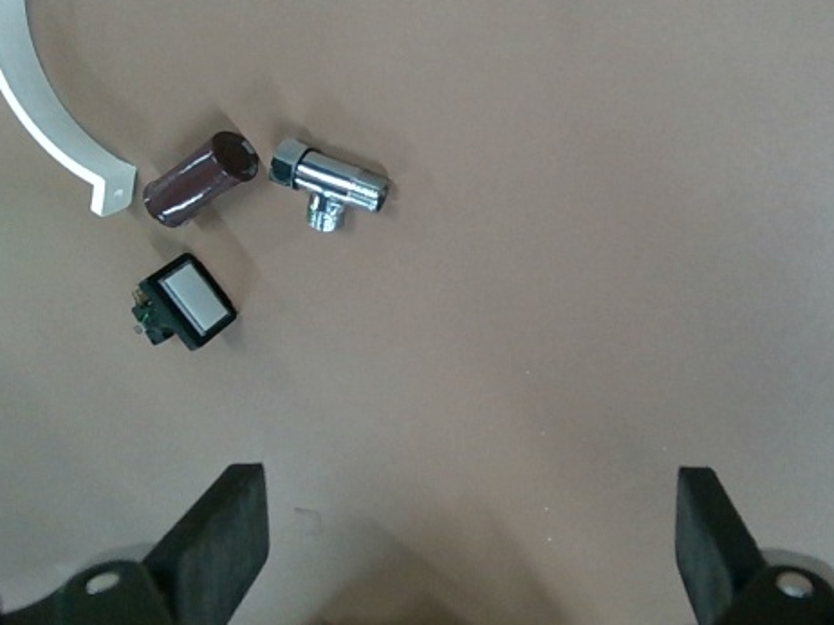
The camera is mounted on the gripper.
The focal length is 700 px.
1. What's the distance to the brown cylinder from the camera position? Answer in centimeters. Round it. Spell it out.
Thirty-six centimetres
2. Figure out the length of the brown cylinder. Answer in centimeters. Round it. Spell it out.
Six centimetres
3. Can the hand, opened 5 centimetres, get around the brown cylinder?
Yes
